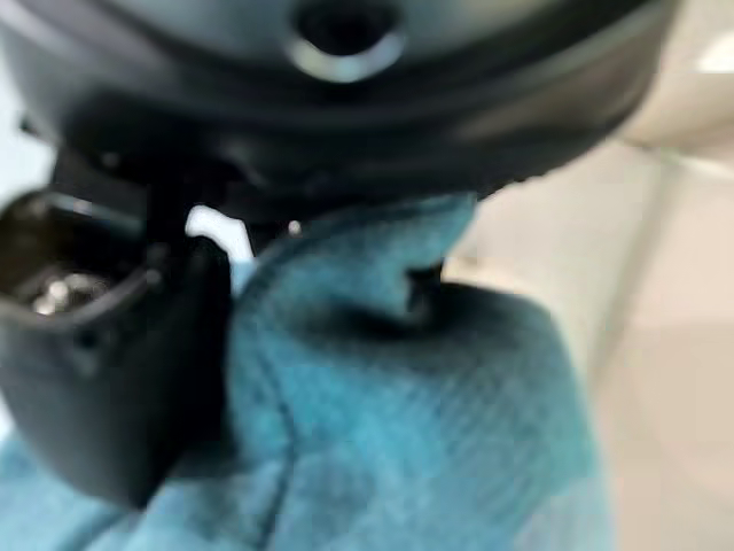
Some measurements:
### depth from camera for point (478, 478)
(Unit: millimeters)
71mm.

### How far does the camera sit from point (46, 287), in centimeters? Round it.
6cm.

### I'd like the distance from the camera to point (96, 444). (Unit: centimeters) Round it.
7cm.

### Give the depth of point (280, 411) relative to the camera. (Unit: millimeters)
72mm.

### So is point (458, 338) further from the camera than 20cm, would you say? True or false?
False.

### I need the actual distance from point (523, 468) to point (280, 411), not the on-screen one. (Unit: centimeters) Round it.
5cm.

